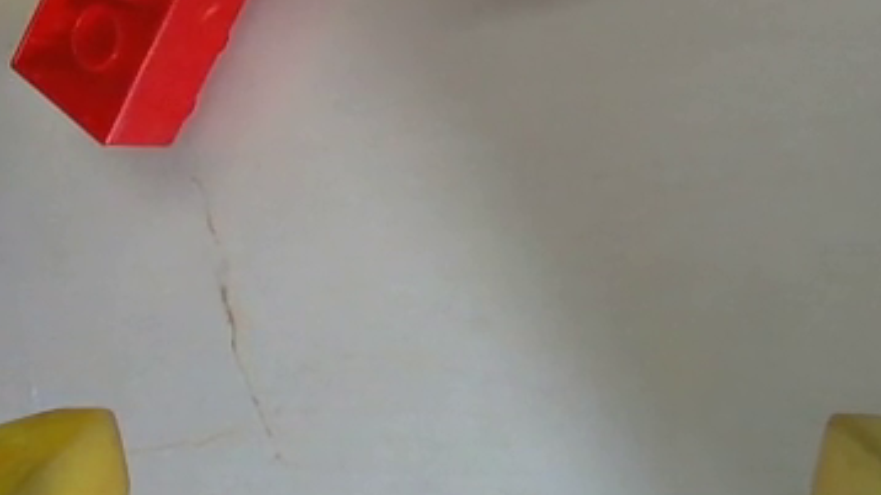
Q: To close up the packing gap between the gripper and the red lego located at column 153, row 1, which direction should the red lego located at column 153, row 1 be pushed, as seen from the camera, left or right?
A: Right.
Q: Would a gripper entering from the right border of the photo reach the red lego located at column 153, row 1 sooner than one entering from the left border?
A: No.
